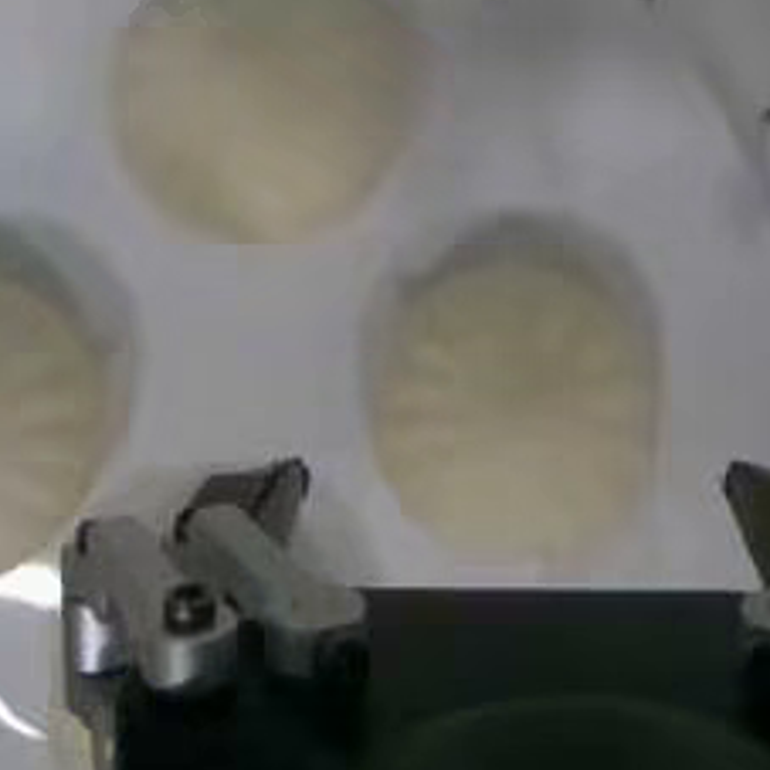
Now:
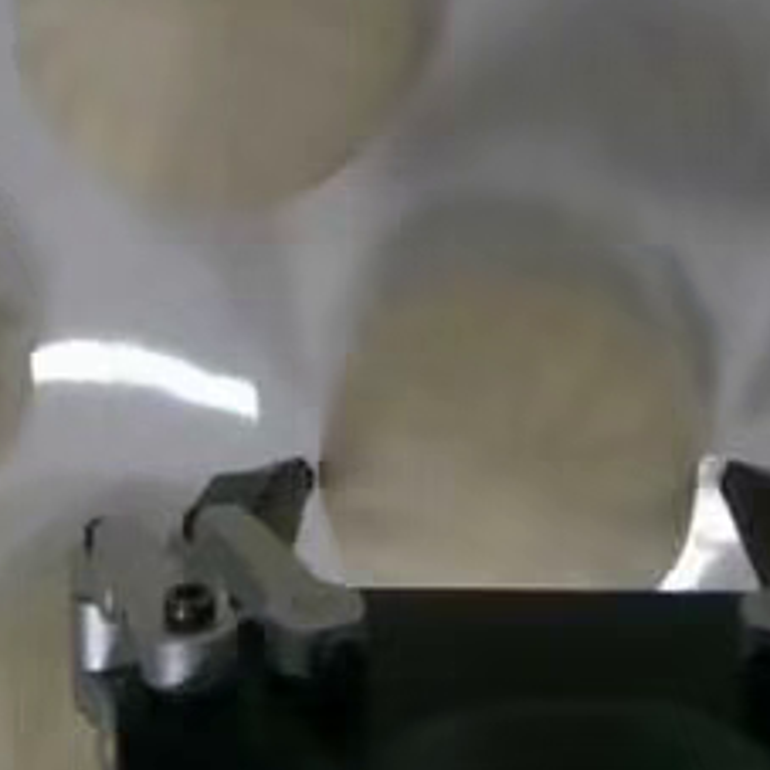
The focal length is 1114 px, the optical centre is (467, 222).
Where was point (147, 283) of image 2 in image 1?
[218, 304]
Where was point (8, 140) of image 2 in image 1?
[103, 204]
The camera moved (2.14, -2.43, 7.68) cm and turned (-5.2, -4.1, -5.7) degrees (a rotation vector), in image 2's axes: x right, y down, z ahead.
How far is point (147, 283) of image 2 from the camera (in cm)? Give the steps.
Match in image 1: (218, 304)
Lens distortion: small
Corrected for the turn = (218, 304) rotated by (5.2, 4.1, 5.7) degrees = (299, 182)
Disparity in x = 299 - 147 = 152 px
Pixels from centre = 299 - 467 = -168 px
Depth = (focal length * move right - pixels from centre * move ahead) / disparity = (1114 * 2.14 - (-168) * 7.68) / 152 = (2383.96 - (-1290.24)) / 152 = 3674.2 / 152 = 24.2 cm
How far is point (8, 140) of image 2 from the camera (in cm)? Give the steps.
Match in image 1: (103, 204)
Lens distortion: small
Corrected for the turn = (103, 204) rotated by (5.2, 4.1, 5.7) degrees = (196, 72)
Disparity in x = 196 - 8 = 188 px
Pixels from centre = 196 - 467 = -271 px
Depth = (focal length * move right - pixels from centre * move ahead) / disparity = (1114 * 2.14 - (-271) * 7.68) / 188 = (2383.96 - (-2081.28)) / 188 = 4465.24 / 188 = 23.8 cm
